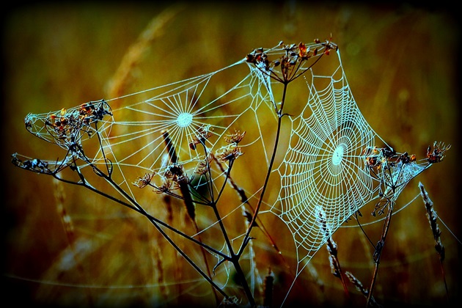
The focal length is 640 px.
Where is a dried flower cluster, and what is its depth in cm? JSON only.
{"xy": [289, 59], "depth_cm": 55.8}
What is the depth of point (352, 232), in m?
0.849
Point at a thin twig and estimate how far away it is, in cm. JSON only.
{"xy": [435, 232], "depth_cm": 58.0}
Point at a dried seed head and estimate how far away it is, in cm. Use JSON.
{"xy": [229, 153], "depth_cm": 55.2}
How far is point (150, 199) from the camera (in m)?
0.788
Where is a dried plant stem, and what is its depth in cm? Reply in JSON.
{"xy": [143, 213], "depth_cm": 52.5}
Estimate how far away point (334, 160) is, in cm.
76.2
